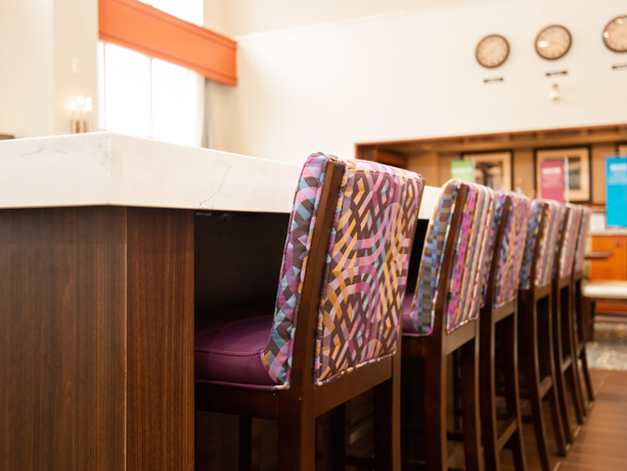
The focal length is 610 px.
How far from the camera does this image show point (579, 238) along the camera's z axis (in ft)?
11.1

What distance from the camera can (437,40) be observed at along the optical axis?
7.10m

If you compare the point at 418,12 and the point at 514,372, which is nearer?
the point at 514,372

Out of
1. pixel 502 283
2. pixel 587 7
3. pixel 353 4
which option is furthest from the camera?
pixel 353 4

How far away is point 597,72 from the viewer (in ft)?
20.9

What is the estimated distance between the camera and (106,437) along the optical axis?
29.3 inches

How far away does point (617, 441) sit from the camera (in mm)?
2671

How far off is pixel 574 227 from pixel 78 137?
2912mm

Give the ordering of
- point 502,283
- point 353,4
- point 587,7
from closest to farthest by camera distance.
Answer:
point 502,283
point 587,7
point 353,4

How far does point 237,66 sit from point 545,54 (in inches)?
158

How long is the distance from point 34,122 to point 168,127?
2215 millimetres

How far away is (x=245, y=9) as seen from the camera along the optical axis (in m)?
8.43

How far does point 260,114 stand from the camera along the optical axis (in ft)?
26.9

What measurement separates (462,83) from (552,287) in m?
4.66

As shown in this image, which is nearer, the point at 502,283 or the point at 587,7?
the point at 502,283

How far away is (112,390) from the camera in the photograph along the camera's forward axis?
745 mm

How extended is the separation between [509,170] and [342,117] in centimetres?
261

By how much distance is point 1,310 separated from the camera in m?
0.84

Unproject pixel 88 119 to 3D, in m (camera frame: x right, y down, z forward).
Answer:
(-2.07, -1.07, 5.57)

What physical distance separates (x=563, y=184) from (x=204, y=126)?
487cm

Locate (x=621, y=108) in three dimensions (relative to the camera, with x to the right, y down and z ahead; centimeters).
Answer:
(318, -132, 626)

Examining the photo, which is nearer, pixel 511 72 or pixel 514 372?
pixel 514 372

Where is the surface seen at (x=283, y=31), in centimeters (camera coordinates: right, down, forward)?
(-39, -270, 802)
